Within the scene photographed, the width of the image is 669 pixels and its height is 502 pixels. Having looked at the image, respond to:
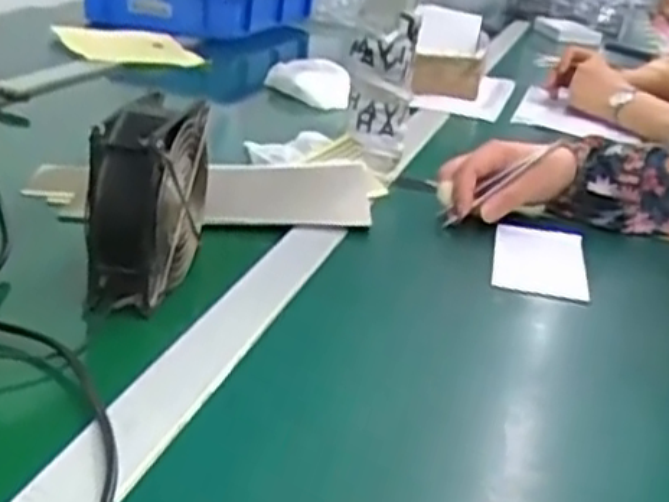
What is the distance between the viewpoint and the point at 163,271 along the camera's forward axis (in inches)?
24.11

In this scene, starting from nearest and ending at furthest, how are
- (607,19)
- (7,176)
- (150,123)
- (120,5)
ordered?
(150,123) → (7,176) → (120,5) → (607,19)

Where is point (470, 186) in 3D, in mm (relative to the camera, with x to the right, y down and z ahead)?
(119, -56, 815)

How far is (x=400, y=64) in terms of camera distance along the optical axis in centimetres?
87.5

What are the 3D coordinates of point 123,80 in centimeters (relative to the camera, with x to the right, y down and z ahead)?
(-29.9, -24.2, 134.8)

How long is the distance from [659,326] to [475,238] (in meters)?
0.189

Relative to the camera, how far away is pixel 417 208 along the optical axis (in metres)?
0.862

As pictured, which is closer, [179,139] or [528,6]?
[179,139]

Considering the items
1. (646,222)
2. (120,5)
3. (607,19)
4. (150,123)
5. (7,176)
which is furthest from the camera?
(607,19)

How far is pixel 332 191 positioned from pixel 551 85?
0.683m

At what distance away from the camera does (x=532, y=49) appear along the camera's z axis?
2442 millimetres

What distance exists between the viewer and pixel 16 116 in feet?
3.557

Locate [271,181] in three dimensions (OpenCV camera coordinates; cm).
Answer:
(-5.8, -6.5, 87.5)

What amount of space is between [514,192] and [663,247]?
15.6cm

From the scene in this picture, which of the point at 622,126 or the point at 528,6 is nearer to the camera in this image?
the point at 622,126

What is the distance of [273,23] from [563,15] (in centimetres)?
102.8

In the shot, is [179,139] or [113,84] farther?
[113,84]

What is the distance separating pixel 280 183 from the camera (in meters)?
0.874

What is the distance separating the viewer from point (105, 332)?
2.011 ft

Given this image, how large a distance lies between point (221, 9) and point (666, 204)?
3.187 feet

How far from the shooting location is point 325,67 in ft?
4.178

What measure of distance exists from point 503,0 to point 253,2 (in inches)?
43.94

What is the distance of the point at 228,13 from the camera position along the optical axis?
1.623m
